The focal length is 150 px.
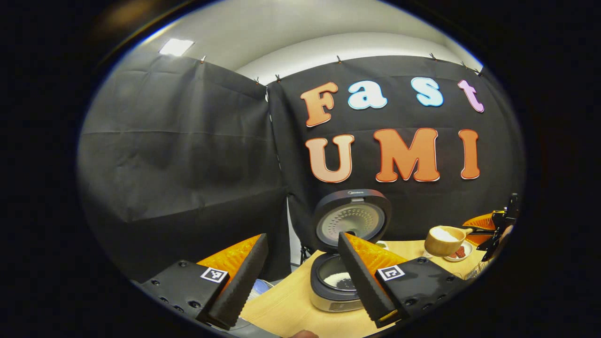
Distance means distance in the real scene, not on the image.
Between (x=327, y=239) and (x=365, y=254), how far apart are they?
380mm

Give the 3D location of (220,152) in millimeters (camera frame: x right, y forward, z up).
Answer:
(-416, 708, 97)

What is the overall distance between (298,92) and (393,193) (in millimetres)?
1039

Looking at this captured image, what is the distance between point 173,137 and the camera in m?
0.453

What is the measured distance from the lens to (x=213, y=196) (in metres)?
0.627

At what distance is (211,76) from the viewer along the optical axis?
61.9 centimetres

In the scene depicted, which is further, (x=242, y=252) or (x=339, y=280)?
(x=339, y=280)

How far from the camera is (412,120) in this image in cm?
62.1

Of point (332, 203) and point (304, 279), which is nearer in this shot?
point (332, 203)

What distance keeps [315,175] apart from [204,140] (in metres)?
0.721

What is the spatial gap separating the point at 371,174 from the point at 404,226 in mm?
418

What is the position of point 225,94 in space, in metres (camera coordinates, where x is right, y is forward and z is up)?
(-0.466, 0.742, 0.526)

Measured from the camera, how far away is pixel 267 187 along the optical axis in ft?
3.329

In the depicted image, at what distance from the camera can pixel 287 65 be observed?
119.7 centimetres

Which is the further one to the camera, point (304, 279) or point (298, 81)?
point (298, 81)

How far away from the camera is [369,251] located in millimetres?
100

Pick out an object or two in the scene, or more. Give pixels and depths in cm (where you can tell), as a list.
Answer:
- open rice cooker (339, 281)
- desk (291, 305)
- raised lid (352, 219): 40.6 cm
- wooden spoon (443, 239)

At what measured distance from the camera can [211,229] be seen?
0.577 m
